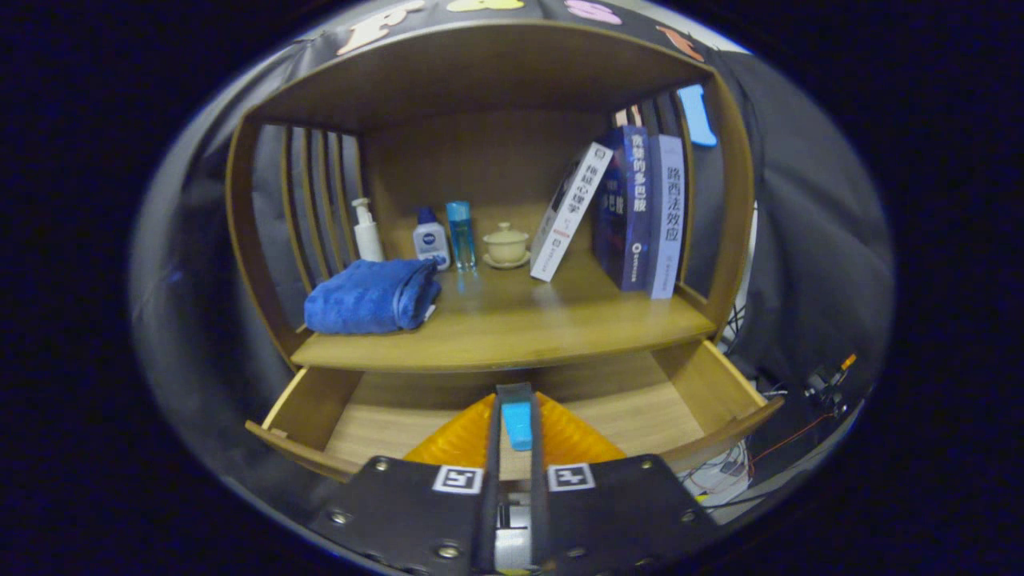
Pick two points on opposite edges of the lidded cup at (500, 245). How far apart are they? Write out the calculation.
Real size ≈ 7.1 cm
Opposite edges: (485, 245), (526, 245)
Apparent size = 526 - 485 = 41 px
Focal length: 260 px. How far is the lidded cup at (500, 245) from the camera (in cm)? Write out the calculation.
Distance from the camera = focal length × real size / apparent size = 260 × 7.1 / 41 = 45.0 cm
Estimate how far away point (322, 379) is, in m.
0.260
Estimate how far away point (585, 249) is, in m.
0.535
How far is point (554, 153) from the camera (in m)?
0.447
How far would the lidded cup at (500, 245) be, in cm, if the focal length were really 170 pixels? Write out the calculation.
Distance from the camera = focal length × real size / apparent size = 170 × 7.1 / 41 = 29.4 cm
